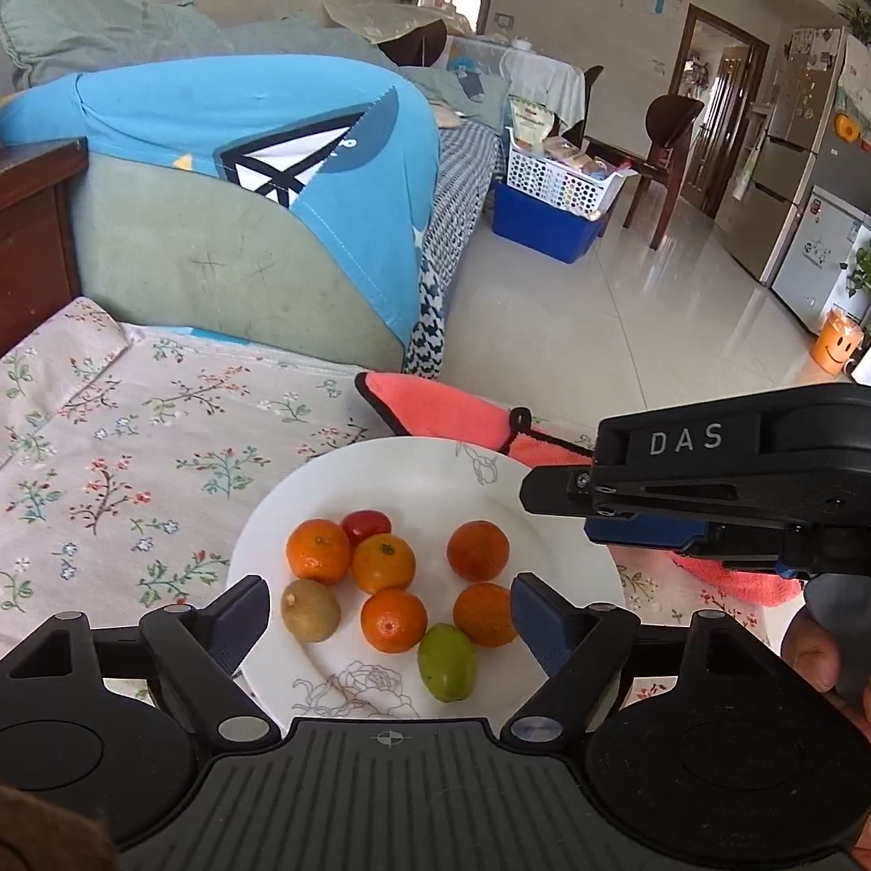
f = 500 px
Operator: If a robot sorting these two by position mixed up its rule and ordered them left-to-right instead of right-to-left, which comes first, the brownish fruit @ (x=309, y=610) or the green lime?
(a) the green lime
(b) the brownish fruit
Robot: (b)
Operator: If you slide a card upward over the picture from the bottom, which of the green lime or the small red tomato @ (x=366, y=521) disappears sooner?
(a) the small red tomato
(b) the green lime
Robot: (b)
